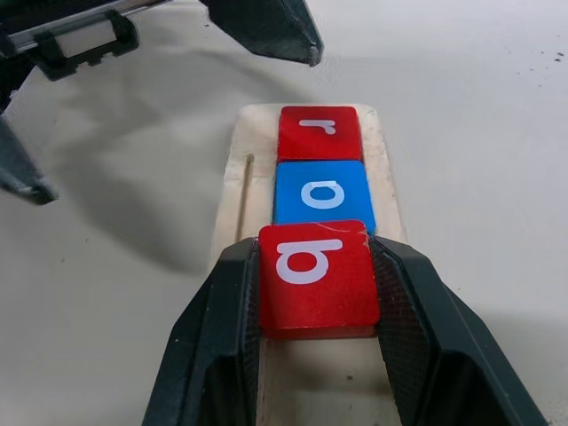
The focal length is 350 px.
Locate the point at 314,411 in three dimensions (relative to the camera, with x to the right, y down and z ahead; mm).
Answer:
(8, 49, 85)

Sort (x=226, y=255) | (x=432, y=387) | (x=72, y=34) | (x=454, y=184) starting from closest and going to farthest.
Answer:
(x=432, y=387) → (x=226, y=255) → (x=72, y=34) → (x=454, y=184)

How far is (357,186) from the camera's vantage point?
116 millimetres

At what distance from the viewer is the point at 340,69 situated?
17.8 centimetres

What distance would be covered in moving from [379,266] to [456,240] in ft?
0.15

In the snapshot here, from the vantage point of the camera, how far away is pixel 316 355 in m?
0.09

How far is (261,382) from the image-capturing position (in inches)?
3.53

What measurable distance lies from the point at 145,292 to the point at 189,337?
54 millimetres

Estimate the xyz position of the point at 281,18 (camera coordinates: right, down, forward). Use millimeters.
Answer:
(0, -56, 101)

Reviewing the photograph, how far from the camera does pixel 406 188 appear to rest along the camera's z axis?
0.13 m

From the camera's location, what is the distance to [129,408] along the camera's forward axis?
3.52 inches

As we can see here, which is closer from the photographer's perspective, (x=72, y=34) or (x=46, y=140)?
(x=72, y=34)

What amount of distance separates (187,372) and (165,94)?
0.14 meters

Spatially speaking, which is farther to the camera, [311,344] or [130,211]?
[130,211]

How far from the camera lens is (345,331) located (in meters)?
0.09

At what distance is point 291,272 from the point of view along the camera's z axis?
9.1 centimetres

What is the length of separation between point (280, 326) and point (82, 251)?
7.6cm
